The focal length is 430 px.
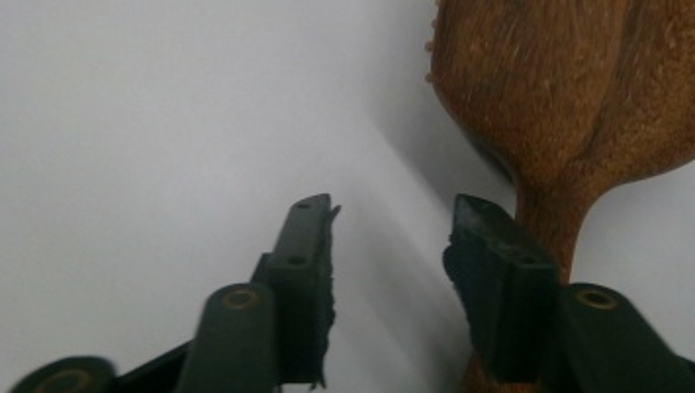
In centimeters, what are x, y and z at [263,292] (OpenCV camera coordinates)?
(-1.4, 1.6, 7.0)

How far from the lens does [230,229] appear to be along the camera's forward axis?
0.140 meters

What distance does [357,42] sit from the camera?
0.485ft

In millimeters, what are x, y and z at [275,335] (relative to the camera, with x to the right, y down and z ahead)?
(-10, 20, 61)

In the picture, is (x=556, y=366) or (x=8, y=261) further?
(x=8, y=261)

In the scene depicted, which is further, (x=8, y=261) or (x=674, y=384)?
(x=8, y=261)

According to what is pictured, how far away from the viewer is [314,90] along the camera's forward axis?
0.478ft

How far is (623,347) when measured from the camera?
55mm

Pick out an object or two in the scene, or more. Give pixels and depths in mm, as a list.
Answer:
- handle [549, 225]: 112 mm

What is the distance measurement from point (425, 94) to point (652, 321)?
4.12 inches

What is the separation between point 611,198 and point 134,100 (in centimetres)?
16.4

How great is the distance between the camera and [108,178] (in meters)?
0.143

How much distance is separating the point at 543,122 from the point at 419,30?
2.39 inches

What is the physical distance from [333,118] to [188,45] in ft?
0.186

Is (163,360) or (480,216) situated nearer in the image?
(163,360)

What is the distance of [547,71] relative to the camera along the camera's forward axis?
0.108 metres

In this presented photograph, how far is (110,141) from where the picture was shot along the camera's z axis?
144mm

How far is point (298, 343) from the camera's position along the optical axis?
0.072 m
